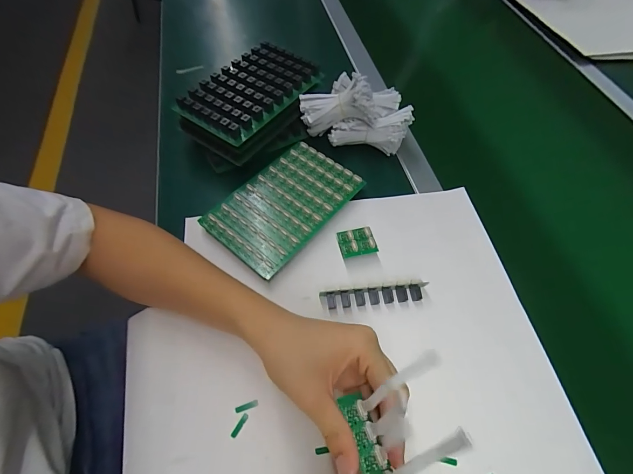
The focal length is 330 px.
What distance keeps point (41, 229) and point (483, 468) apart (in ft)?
1.477

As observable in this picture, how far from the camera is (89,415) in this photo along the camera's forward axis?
43.0cm

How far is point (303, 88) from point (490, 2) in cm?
75.0

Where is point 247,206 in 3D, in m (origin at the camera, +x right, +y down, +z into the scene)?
(-0.088, -0.039, 0.421)

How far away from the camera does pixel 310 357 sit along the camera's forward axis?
0.252 m

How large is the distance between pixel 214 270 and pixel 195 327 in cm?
7.9

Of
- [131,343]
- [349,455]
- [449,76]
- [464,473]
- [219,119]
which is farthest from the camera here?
[449,76]

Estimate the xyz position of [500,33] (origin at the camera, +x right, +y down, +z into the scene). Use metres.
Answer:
(0.512, -0.567, 0.921)

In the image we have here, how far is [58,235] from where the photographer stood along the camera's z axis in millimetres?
312

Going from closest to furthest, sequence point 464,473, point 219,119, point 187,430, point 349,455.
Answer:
point 349,455, point 464,473, point 187,430, point 219,119

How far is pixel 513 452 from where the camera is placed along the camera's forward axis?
0.301 meters

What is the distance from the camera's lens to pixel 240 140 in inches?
16.67

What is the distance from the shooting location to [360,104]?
0.436 meters

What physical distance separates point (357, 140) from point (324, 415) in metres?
0.367

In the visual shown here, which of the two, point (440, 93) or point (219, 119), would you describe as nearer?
point (219, 119)

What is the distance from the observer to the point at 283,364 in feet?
0.848

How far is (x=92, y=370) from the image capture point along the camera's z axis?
18.07 inches

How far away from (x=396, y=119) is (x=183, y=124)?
298mm

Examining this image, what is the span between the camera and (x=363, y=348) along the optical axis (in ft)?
0.817

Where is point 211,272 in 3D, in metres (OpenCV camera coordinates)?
(-0.101, 0.034, 0.319)

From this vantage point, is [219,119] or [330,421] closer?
[330,421]

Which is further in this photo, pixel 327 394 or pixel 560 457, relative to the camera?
pixel 560 457

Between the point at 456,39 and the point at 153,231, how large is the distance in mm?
1115
